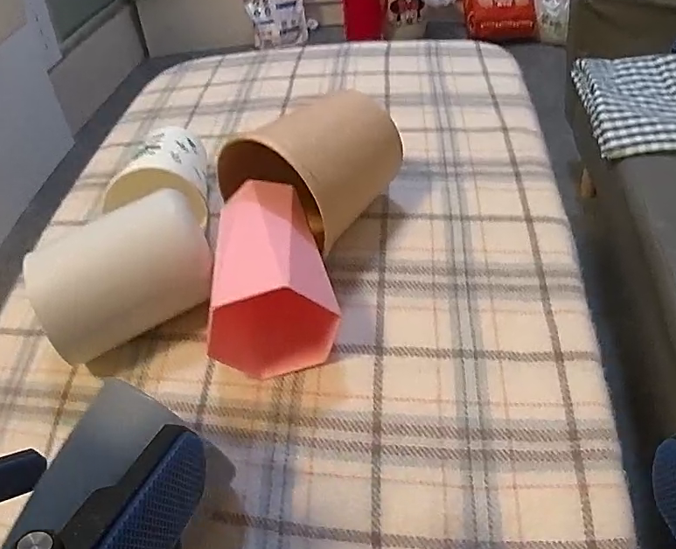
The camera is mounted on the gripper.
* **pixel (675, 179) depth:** 0.64 m
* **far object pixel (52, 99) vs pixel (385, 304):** pixel (52, 99)
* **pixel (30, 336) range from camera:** 0.32 m
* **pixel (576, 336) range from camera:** 0.27 m
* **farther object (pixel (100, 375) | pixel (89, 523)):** pixel (100, 375)
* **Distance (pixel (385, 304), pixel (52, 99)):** 1.57 m
